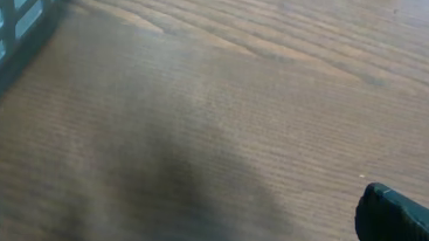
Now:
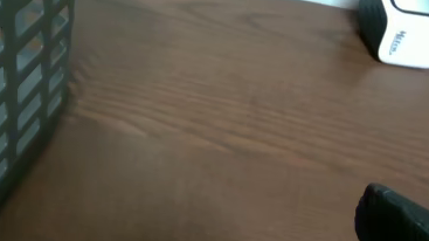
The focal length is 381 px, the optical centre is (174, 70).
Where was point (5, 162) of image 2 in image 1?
[3, 45]
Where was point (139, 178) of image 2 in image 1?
[153, 76]
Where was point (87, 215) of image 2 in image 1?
[95, 111]
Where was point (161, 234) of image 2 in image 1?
[176, 135]
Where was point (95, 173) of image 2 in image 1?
[105, 68]
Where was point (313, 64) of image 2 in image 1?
out of view
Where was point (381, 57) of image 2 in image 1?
out of view
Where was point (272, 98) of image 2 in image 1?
[303, 2]
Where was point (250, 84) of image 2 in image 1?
out of view
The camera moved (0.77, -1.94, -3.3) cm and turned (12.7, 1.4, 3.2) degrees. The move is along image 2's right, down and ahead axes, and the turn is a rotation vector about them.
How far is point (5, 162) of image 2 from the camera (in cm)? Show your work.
Same point in image 1: (3, 45)
Lens distortion: small
Corrected for the turn = (3, 45) rotated by (-12.7, -1.4, -3.2) degrees = (-9, 140)
Shift in y = 140 - 162 = -22 px
Pixels from centre = 140 - 70 = 70 px
Depth = (focal length * move down - pixels from centre * move ahead) / shift = (381 * (-1.94) - 70 * (-3.3)) / (-22) = (-739.14 - (-231)) / (-22) = -508.14 / (-22) = 23.1 cm
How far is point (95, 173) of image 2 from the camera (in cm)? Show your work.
Same point in image 1: (105, 68)
Lens distortion: small
Corrected for the turn = (105, 68) rotated by (-12.7, -1.4, -3.2) degrees = (96, 158)
Shift in y = 158 - 173 = -15 px
Pixels from centre = 158 - 70 = 88 px
Depth = (focal length * move down - pixels from centre * move ahead) / shift = (381 * (-1.94) - 88 * (-3.3)) / (-15) = (-739.14 - (-290.4)) / (-15) = -448.74 / (-15) = 29.9 cm
